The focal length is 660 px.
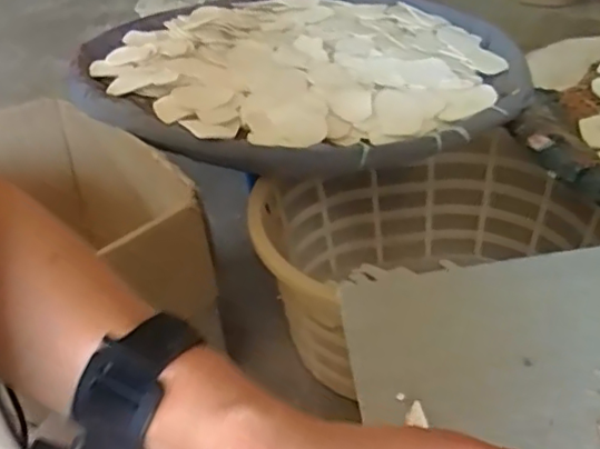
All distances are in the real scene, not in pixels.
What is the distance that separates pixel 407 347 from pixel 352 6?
129.7 centimetres

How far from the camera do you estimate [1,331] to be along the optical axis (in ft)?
0.969

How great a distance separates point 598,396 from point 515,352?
0.179 feet

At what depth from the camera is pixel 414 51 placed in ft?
4.330

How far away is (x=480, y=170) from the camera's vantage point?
4.094 ft

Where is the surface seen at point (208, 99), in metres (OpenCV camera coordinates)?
(-0.167, -0.230, 1.187)

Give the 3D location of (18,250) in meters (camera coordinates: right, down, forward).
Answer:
(-0.131, 0.011, 0.307)

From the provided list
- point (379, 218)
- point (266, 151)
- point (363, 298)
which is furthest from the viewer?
point (379, 218)

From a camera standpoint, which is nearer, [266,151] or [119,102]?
[266,151]

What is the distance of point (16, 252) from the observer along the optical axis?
307 mm

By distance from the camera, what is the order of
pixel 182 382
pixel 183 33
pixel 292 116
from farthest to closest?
pixel 183 33, pixel 292 116, pixel 182 382

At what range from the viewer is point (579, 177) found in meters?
0.957

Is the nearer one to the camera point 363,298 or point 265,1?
point 363,298

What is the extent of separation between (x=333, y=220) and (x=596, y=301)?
2.609ft

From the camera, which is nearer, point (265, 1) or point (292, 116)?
point (292, 116)

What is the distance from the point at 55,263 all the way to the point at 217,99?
3.021 ft

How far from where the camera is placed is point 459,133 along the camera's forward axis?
3.550ft

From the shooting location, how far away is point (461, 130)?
3.552 ft

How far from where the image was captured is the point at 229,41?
1453 millimetres

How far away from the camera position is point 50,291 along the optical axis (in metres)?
0.297

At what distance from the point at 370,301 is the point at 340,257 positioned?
0.775 metres

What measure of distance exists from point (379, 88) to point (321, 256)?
0.332 meters

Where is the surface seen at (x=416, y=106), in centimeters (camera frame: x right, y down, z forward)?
(20.7, -21.3, 116.9)
